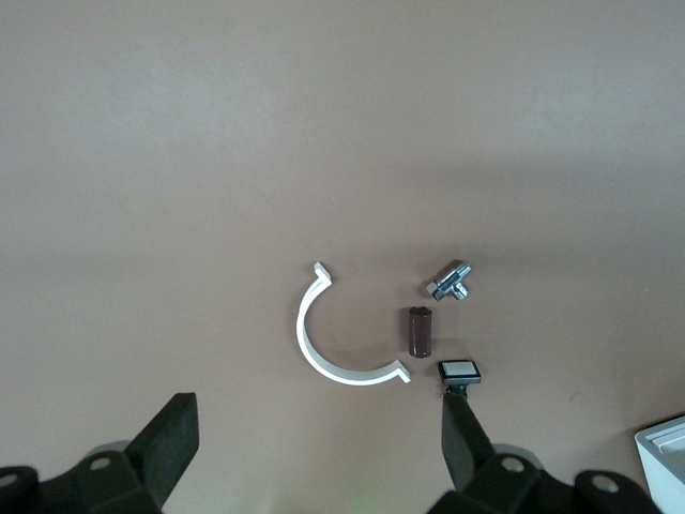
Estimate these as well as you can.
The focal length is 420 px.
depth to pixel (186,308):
21 inches.
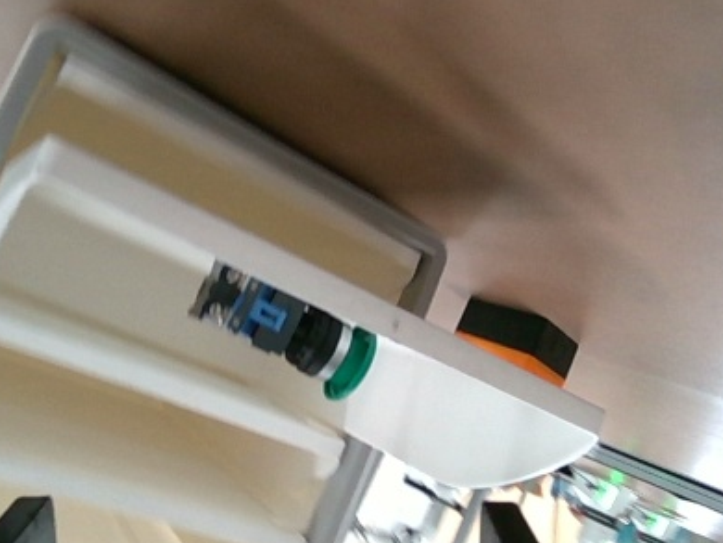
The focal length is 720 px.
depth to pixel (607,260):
15 inches.
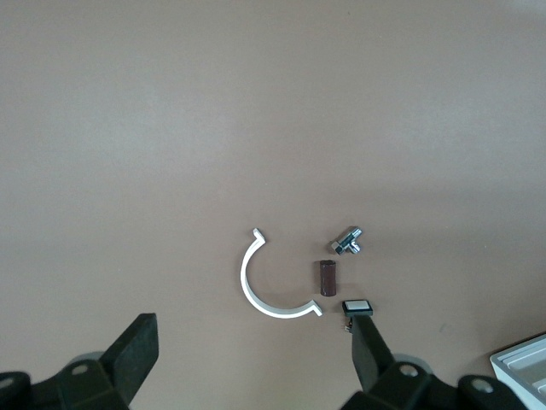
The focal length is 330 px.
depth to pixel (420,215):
24 inches.
